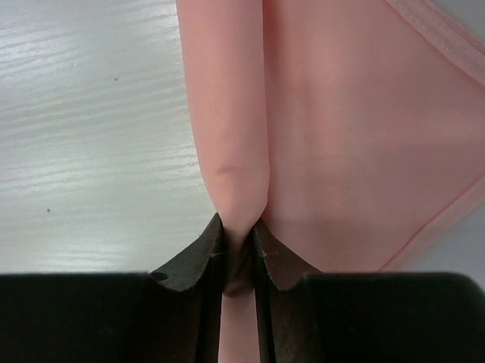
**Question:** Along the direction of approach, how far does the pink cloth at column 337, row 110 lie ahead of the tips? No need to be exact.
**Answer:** 0.03m

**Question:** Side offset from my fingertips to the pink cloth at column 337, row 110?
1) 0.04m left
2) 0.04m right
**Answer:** 2) 0.04m right

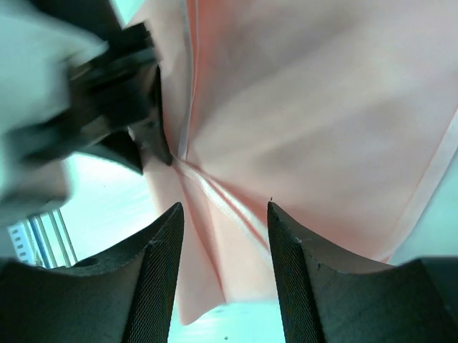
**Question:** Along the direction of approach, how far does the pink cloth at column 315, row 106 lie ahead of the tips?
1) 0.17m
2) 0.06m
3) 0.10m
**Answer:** 2) 0.06m

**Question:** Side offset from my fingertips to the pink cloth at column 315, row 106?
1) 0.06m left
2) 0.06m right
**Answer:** 2) 0.06m right

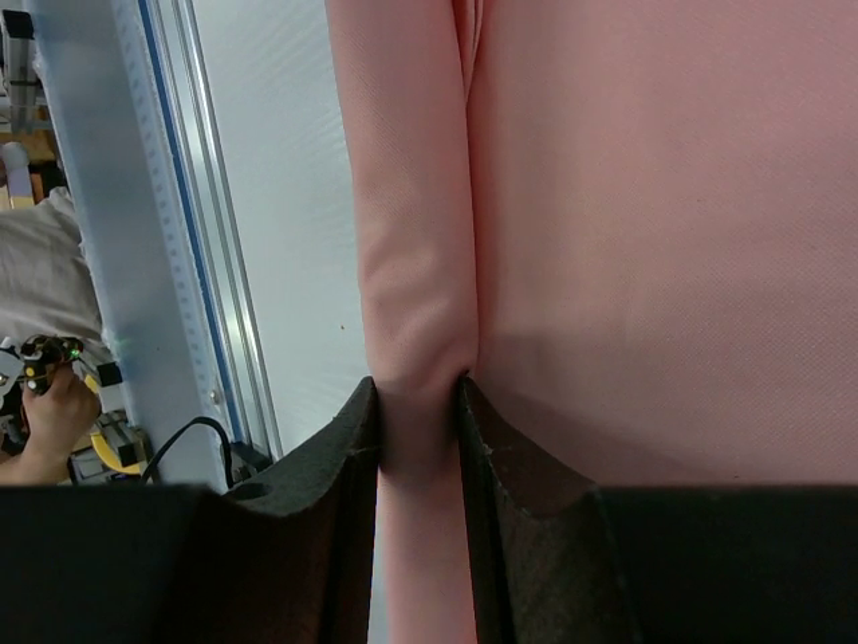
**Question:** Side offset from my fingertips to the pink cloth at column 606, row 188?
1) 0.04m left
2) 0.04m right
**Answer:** 2) 0.04m right

